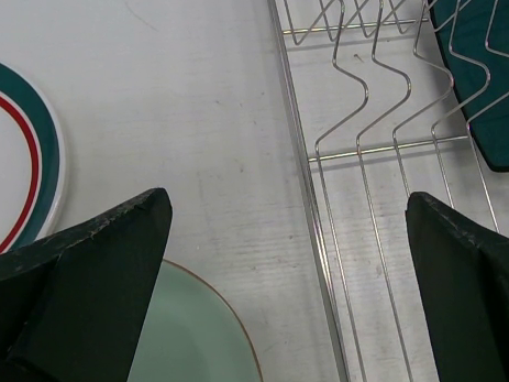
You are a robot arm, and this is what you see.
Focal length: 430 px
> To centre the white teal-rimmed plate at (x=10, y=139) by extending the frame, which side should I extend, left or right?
left
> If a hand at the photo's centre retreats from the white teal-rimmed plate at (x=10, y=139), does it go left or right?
right
